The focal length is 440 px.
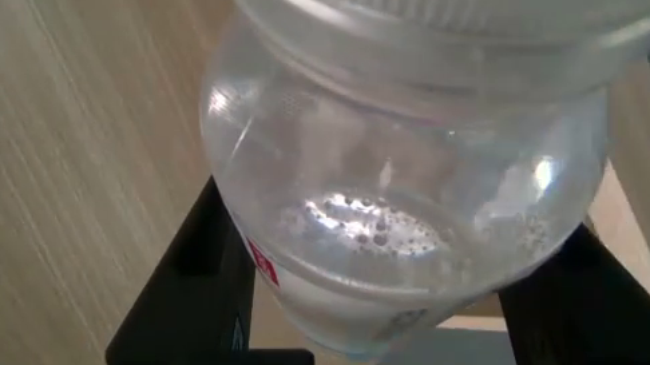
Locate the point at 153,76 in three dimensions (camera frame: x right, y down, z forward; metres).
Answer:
(-0.152, -0.094, 0.383)

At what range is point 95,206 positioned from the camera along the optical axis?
1.099 ft

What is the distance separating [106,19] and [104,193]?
15.1 centimetres

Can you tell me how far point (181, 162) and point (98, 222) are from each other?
3.31 inches

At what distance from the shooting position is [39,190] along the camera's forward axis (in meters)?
0.31

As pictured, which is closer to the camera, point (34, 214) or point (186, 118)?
point (34, 214)

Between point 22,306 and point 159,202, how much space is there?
0.12m

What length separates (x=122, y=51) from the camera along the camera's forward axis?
37.0 centimetres

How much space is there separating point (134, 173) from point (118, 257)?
6.8cm

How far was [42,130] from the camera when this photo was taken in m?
0.32

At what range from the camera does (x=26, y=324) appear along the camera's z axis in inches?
11.63

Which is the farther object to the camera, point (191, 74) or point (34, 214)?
point (191, 74)

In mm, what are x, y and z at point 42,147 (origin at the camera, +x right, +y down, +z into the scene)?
(-208, -26, 319)

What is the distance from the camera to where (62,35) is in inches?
13.42

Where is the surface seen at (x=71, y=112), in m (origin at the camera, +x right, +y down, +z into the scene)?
(-0.197, -0.054, 0.336)

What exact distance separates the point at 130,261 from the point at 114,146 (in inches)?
3.66

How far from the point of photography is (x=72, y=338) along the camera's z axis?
0.31 metres

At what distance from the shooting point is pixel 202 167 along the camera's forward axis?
1.295ft

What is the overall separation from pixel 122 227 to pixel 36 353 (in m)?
0.10

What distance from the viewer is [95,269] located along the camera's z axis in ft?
1.07
